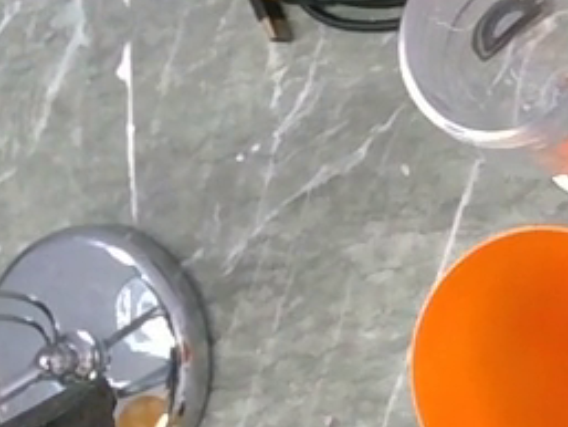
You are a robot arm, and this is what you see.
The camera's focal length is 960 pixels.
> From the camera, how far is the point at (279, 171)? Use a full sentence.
The depth of the point at (279, 171) is 19.7 inches.
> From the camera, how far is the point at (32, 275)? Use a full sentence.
The depth of the point at (32, 275) is 21.7 inches.
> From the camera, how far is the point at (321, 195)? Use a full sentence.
The depth of the point at (321, 195) is 19.3 inches.
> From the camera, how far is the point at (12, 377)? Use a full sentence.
The depth of the point at (12, 377) is 21.6 inches.
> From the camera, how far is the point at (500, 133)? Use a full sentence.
The depth of the point at (500, 133) is 10.4 inches.
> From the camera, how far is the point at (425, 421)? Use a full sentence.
The depth of the point at (425, 421) is 11.0 inches.
